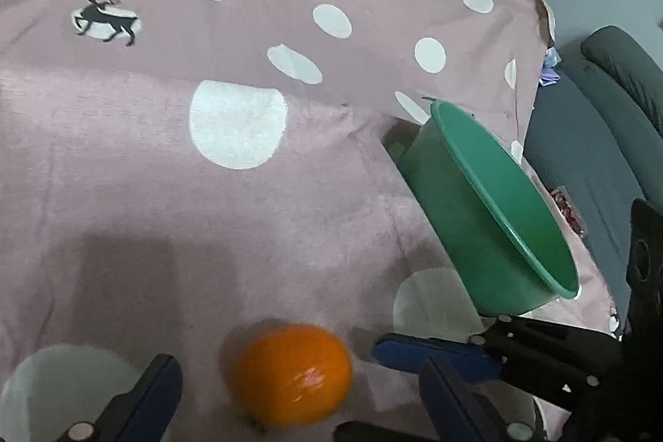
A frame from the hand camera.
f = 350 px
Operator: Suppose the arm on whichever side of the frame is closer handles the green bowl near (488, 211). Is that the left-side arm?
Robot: no
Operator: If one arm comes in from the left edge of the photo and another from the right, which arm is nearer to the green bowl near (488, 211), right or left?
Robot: right
